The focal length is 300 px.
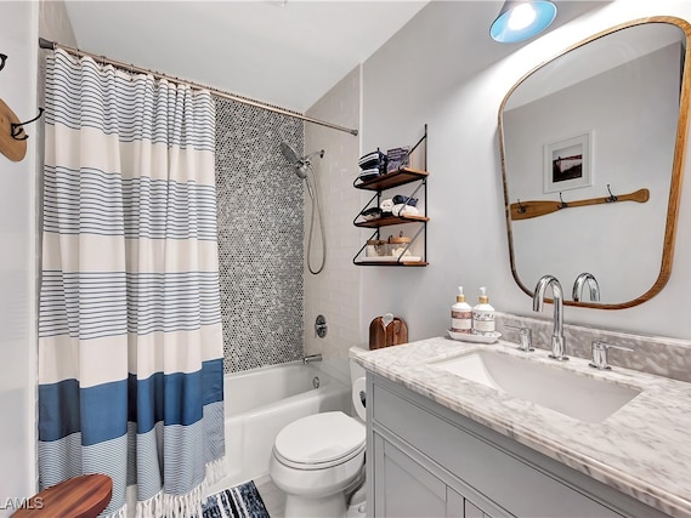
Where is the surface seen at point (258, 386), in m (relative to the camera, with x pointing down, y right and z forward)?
(0.96, -0.66, 2.30)

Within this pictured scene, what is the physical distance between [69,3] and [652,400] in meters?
2.64

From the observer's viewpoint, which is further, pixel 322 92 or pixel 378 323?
pixel 322 92

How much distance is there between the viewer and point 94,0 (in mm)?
1463

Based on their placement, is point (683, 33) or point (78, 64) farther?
point (78, 64)

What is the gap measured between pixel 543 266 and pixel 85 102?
178 cm

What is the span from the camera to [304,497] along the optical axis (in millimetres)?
1305

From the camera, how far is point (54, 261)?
1.14 m

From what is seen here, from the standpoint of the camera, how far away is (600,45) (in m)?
0.90

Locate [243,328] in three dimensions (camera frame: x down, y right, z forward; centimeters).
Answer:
(53, -79, 235)

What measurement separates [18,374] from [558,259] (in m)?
1.67

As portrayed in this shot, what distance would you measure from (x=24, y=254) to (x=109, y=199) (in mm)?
353

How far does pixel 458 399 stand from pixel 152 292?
4.07 ft

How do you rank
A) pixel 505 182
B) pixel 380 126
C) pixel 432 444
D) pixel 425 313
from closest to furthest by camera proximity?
pixel 432 444 < pixel 505 182 < pixel 425 313 < pixel 380 126

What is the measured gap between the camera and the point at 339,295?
2149 mm

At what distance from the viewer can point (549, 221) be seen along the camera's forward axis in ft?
3.35

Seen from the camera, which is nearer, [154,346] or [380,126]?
[154,346]

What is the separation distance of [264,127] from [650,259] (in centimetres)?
245

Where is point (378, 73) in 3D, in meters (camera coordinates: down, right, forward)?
(-1.11, 0.20, 1.81)

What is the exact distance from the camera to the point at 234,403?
86.9 inches

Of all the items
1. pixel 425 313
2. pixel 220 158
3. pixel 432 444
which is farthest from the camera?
pixel 220 158

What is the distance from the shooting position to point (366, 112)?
1.91m

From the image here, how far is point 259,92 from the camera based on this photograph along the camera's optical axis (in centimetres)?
232
